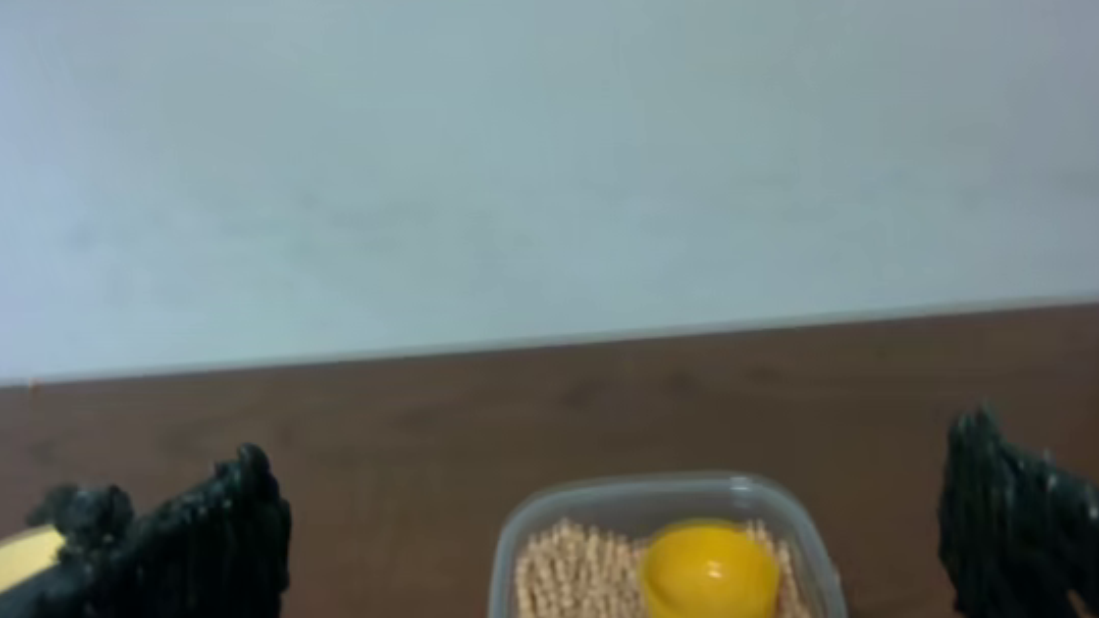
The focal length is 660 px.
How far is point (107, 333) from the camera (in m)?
0.624
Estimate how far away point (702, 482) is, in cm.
36.4
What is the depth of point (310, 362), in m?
0.646
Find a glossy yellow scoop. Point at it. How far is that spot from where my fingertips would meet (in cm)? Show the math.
Where the fingertips would meet: pixel (591, 510), depth ≈ 9.5 cm
Glossy yellow scoop: pixel (710, 574), depth ≈ 32.6 cm
Ahead = object depth - fingertip depth = 32.6 - 9.5 = 23.1 cm
Right of the fingertips ≈ 5.9 cm
Down from the fingertips ≈ 11.7 cm
Distance = √(ahead² + right² + down²) = √(23.1² + 5.9² + 11.7²) = 26.6 cm
